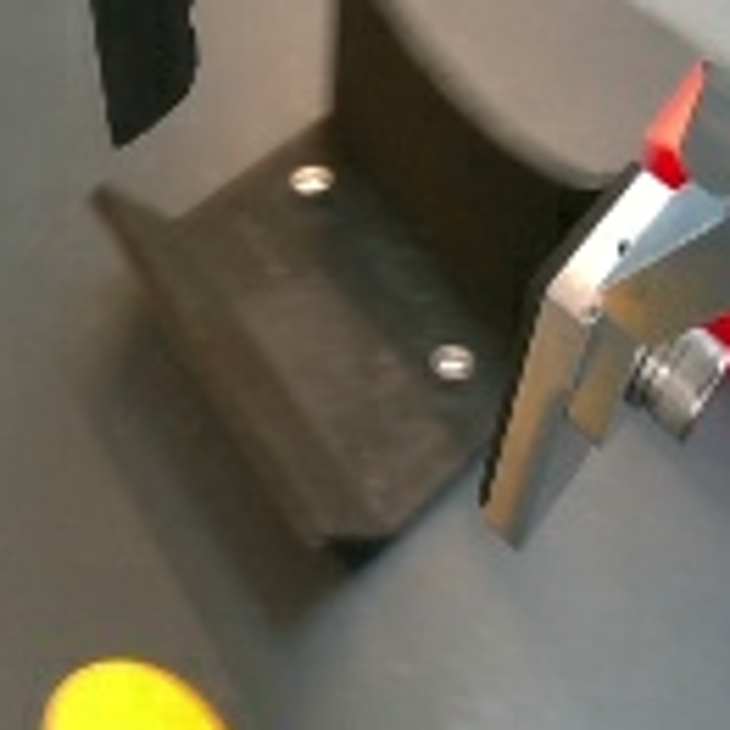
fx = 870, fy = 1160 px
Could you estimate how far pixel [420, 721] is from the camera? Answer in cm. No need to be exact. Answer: 25
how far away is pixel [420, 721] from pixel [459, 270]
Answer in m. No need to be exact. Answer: 0.12
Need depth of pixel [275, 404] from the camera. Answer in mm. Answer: 266
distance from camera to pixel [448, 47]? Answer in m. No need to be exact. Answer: 0.37
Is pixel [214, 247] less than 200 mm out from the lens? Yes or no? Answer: no
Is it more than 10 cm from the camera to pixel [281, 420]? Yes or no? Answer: yes
